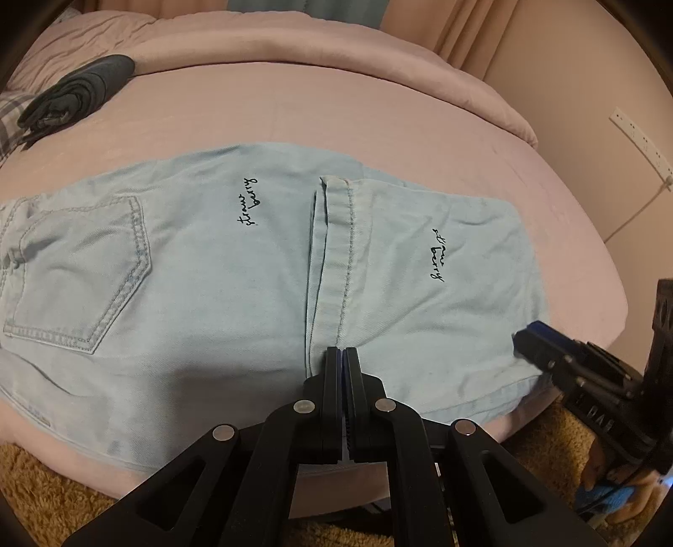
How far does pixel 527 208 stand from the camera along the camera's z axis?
0.29 metres

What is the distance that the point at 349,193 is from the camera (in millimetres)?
147

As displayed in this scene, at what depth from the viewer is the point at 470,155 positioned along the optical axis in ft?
1.05

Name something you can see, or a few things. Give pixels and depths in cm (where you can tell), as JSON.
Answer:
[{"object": "bed", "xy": [337, 106], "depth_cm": 29.0}, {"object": "rolled garment", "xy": [79, 90]}]

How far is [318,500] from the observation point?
0.09 meters

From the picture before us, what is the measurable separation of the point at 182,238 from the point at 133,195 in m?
0.05

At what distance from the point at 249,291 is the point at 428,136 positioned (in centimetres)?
33.2

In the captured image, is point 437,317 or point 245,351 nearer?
point 245,351

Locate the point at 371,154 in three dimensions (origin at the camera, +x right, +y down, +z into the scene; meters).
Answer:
(0.035, -0.134, 0.234)

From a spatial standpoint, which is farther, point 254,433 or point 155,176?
point 155,176

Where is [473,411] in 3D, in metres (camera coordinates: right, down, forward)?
(0.078, 0.069, 0.121)

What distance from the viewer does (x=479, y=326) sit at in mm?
147

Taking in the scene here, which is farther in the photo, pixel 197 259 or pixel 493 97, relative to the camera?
pixel 493 97

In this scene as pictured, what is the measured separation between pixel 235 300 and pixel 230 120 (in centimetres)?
21.7

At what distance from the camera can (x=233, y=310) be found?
4.50 inches

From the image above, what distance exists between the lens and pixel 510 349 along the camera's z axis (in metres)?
0.15

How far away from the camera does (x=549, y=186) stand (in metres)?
0.43

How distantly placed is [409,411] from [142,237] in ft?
0.49
